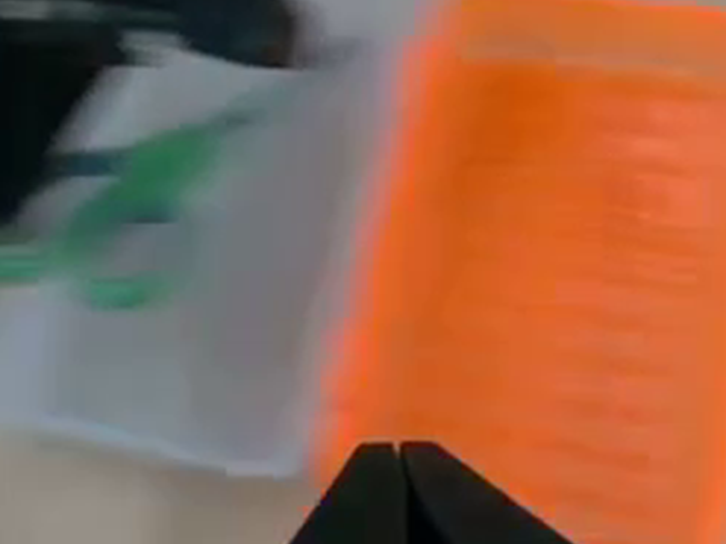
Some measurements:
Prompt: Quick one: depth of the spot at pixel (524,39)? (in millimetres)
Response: 413

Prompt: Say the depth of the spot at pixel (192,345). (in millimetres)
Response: 375

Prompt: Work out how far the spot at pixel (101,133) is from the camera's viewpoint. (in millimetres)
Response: 420

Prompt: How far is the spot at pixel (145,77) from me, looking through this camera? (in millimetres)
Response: 430

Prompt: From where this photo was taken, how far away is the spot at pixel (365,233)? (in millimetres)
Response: 386

